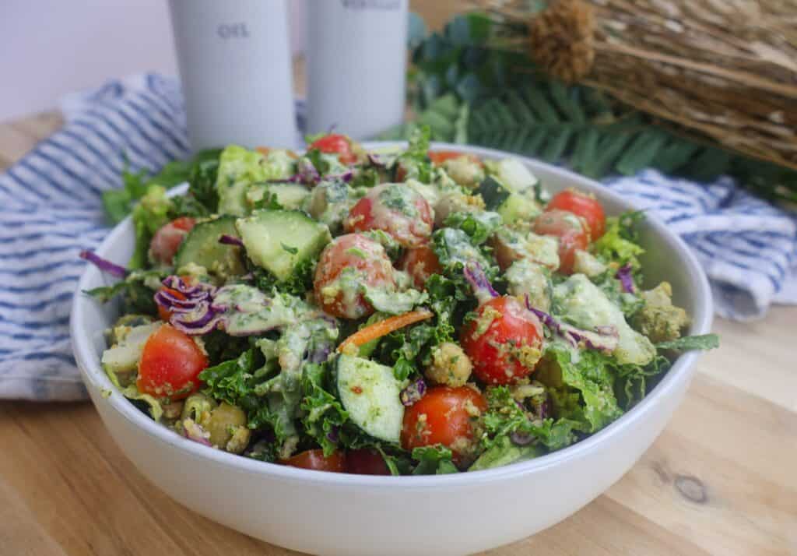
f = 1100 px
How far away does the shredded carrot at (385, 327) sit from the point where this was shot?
About 36.4 centimetres
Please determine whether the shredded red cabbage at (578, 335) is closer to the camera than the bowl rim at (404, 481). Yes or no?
No
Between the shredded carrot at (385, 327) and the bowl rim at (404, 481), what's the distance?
About 6.0 centimetres
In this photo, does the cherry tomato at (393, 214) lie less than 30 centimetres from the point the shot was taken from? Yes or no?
No
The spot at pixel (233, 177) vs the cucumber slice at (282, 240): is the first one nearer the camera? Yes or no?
No
